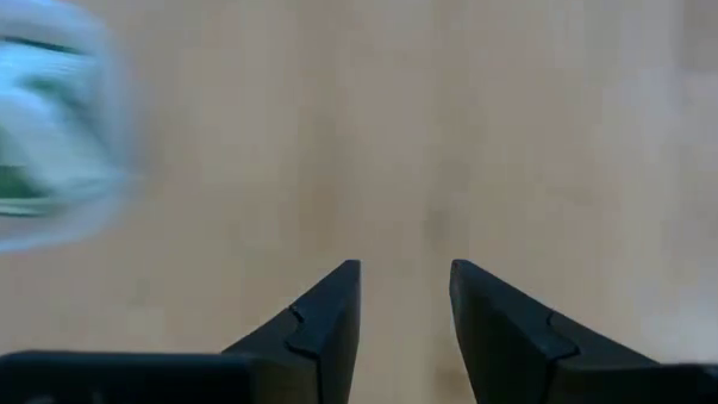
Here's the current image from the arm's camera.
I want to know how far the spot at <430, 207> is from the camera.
approximately 20.6 cm
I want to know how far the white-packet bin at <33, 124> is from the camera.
approximately 16.5 cm
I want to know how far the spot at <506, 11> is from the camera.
approximately 20.3 cm
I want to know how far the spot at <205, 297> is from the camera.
approximately 19.7 cm
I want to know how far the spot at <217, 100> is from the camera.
approximately 19.1 cm
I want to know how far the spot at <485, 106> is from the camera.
approximately 20.5 cm
